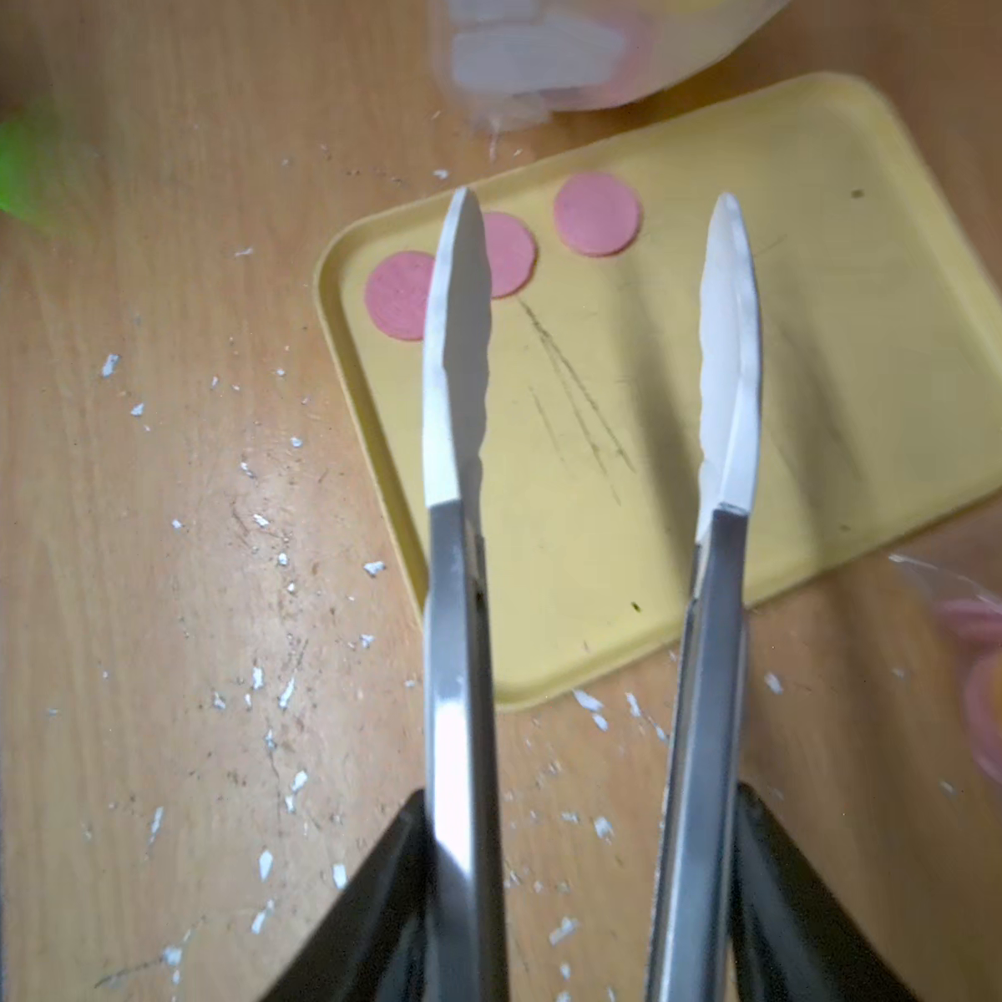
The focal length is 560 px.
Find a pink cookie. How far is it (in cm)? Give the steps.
Pixel: (598, 206)
Edges: (554, 214), (641, 214)
Span in the image = 641 - 554 = 87 px
Actual span ≈ 4.4 cm
Distance from the camera = focal length × actual span / span in the image = 560 × 4.4 / 87 = 28.3 cm
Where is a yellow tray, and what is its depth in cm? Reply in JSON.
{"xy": [910, 405], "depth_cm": 27.3}
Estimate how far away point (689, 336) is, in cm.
27.4
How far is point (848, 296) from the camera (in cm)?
28.4
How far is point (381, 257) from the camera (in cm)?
27.1
